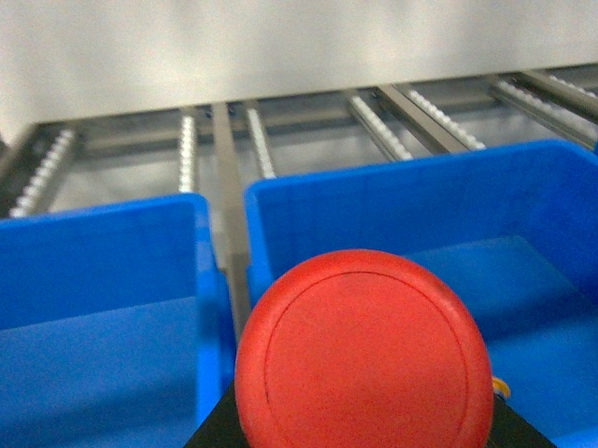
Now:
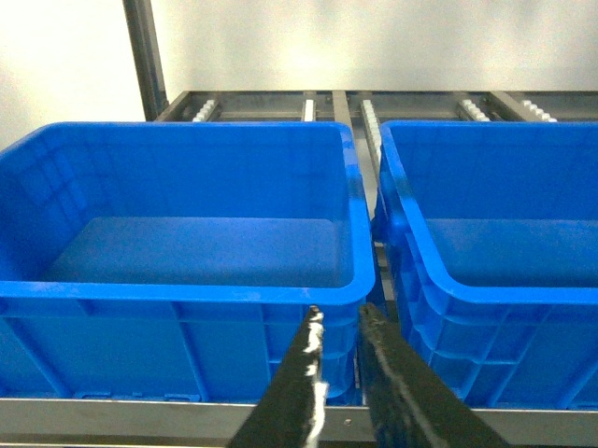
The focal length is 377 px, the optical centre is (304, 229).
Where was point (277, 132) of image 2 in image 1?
[117, 216]
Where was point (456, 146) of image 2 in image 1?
[337, 197]
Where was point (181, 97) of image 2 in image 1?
[25, 133]
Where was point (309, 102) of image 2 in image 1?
[187, 120]
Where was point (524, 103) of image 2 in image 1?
[412, 94]
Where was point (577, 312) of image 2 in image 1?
out of view
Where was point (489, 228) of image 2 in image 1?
hidden
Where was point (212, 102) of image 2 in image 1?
[69, 133]
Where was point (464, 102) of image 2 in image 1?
[354, 99]
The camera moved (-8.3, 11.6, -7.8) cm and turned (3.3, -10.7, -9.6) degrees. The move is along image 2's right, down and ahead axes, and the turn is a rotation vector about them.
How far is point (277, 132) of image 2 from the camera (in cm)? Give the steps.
In image 1: (117, 216)
Lens distortion: small
With the camera's turn undone = (117, 216) rotated by (-3.3, 10.7, 9.6) degrees = (201, 215)
Parallax in y = 215 - 132 = 83 px
Pixels from centre = 215 - 229 = -14 px
Depth = (focal length * move down - pixels from centre * move ahead) / parallax = (377 * 11.6 - (-14) * (-7.8)) / 83 = (4373.2 - 109.2) / 83 = 4264 / 83 = 51.4 cm
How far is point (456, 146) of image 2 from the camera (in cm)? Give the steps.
In image 1: (337, 197)
Lens distortion: small
With the camera's turn undone = (337, 197) rotated by (-3.3, 10.7, 9.6) degrees = (413, 230)
Parallax in y = 230 - 146 = 84 px
Pixels from centre = 230 - 229 = 1 px
Depth = (focal length * move down - pixels from centre * move ahead) / parallax = (377 * 11.6 - 1 * (-7.8)) / 84 = (4373.2 - (-7.8)) / 84 = 4381 / 84 = 52.2 cm
